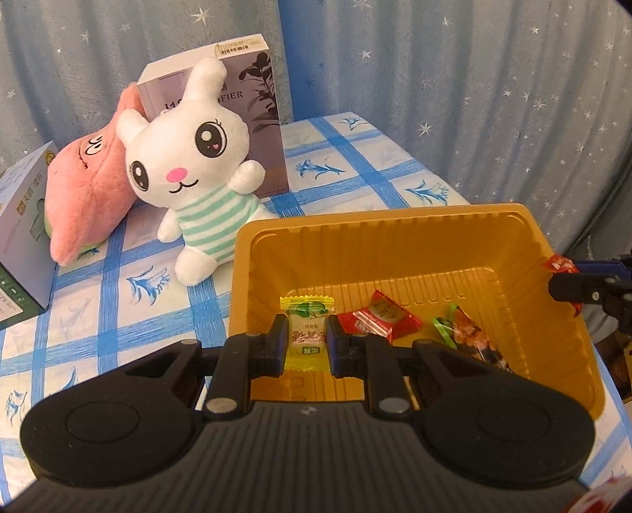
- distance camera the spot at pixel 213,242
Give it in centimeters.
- Somewhere near 26.0 centimeters.
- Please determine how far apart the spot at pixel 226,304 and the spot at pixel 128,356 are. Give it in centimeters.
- 11.6 centimeters or so.
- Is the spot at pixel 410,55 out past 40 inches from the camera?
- no
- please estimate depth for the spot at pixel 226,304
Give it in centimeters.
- Looks like 26.7 centimeters.
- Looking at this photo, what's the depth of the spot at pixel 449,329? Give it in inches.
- Approximately 8.5 inches.
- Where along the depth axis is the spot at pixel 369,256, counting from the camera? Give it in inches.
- Roughly 9.9 inches from the viewpoint.
